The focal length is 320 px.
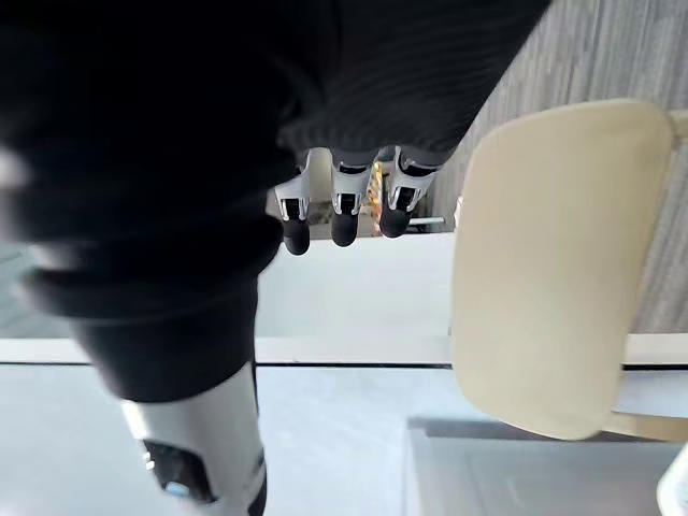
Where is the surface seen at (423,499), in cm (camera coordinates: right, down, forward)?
(12.6, 32.0, 45.9)

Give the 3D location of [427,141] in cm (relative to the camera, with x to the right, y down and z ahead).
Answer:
(2.7, -3.8, 9.4)

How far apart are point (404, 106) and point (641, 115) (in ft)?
1.248

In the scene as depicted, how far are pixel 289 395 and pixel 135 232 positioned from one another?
64.9 cm

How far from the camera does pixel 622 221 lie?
341mm

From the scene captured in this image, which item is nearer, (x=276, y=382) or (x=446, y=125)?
(x=446, y=125)

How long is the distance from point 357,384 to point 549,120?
0.491m

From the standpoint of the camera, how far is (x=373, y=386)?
60.5 centimetres

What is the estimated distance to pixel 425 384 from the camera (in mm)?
584

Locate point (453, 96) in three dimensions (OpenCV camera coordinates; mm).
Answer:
(26, -39, 72)

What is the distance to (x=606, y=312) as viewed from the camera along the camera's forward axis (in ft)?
1.216

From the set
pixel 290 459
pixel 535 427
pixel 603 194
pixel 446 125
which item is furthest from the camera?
pixel 290 459

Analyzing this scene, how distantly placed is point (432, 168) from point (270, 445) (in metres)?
0.726

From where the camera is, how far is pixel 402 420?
2.038ft

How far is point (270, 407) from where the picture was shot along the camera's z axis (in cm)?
66.0

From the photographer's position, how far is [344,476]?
70.0cm

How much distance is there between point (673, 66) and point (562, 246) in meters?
0.988

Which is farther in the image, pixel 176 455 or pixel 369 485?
pixel 369 485

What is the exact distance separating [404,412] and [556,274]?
1.224ft

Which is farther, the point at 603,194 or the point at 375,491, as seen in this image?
the point at 375,491

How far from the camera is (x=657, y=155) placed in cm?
31.1

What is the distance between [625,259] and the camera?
1.157ft

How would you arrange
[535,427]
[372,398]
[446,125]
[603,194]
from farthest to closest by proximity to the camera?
1. [372,398]
2. [535,427]
3. [603,194]
4. [446,125]
